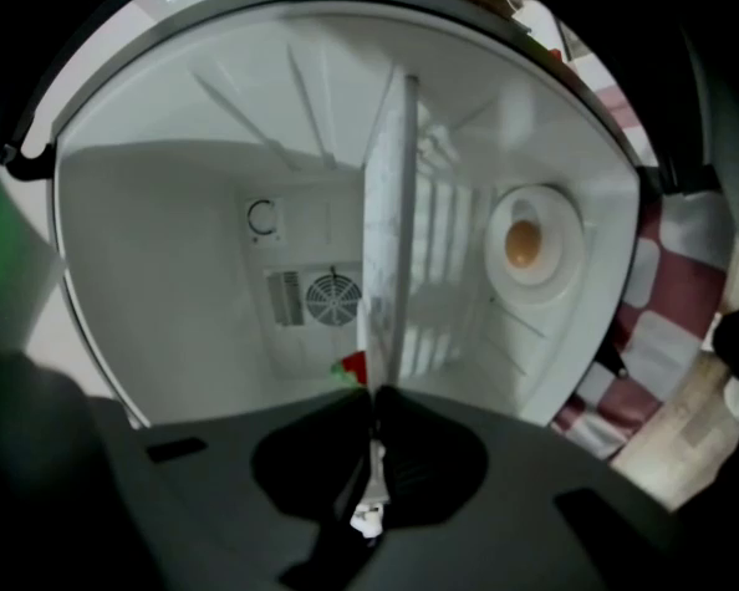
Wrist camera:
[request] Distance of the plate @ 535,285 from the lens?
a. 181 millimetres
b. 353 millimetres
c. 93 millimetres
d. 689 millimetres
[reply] a
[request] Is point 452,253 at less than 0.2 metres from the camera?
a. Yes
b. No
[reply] b
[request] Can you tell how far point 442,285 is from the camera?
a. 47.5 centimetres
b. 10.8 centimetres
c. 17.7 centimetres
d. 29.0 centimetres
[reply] d
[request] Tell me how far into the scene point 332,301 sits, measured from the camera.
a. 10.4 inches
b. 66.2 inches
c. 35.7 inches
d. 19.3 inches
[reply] a
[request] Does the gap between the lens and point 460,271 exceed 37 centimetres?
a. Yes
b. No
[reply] b
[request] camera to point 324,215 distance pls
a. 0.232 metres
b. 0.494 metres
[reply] a
